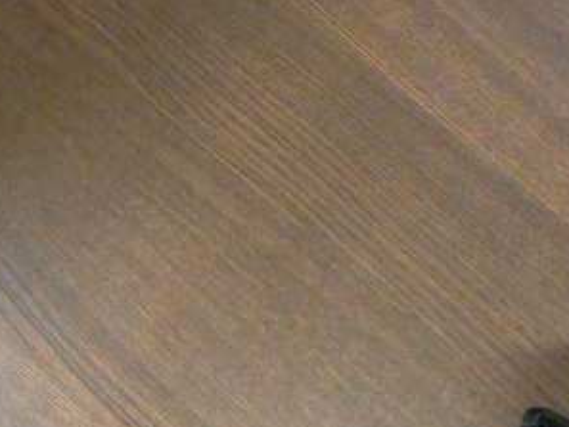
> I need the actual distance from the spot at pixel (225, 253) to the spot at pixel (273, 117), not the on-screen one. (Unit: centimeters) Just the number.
9.1
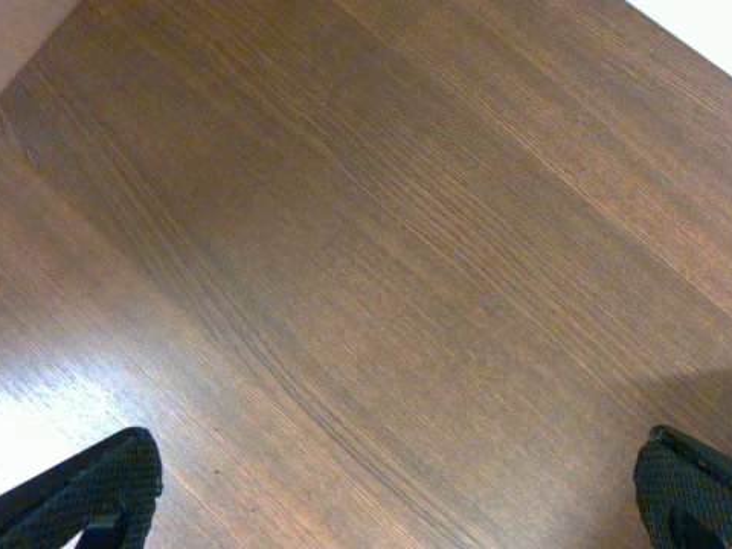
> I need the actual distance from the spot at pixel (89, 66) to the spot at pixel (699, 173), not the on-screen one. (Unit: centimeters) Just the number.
52.0
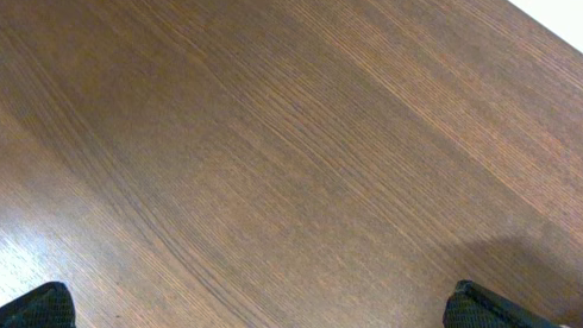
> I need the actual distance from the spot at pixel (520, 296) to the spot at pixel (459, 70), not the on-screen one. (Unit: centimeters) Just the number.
22.4
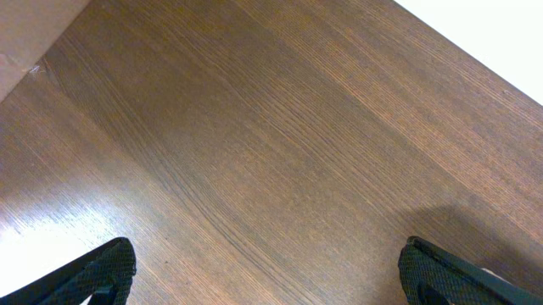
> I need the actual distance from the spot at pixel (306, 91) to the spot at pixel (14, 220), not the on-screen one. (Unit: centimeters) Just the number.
48.0
